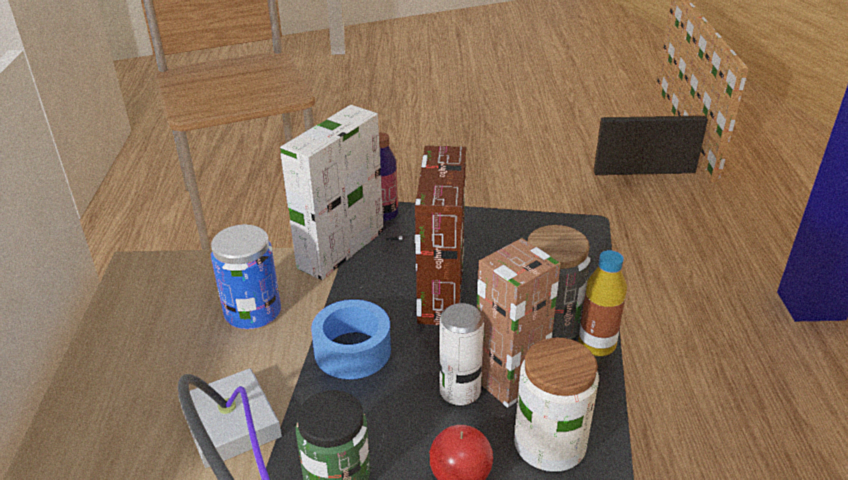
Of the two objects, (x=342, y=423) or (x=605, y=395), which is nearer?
(x=342, y=423)

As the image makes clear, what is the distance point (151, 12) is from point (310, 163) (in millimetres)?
1603

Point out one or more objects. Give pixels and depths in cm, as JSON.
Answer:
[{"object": "can", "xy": [461, 353], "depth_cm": 93.8}, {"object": "bottle", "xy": [603, 305], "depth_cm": 101.4}]

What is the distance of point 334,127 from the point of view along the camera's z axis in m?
1.142

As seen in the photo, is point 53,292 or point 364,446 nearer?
point 364,446

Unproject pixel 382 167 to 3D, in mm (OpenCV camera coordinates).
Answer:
(-68, -119, 1272)

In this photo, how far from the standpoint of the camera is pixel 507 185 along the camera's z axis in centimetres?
280.2

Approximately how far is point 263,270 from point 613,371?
0.495 metres

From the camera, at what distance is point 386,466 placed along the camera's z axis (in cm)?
92.3

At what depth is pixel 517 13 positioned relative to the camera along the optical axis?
419.3 centimetres

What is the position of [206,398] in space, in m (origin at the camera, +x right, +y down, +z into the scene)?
(-0.272, 0.198, 0.969)

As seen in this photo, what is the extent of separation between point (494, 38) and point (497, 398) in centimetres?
316.5

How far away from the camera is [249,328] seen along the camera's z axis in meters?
1.109

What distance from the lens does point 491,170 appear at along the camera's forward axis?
2886 millimetres

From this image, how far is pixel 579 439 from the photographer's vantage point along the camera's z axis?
88.6 centimetres

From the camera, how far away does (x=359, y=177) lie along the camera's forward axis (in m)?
1.195

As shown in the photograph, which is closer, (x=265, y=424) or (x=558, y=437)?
(x=558, y=437)

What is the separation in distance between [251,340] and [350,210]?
252 mm
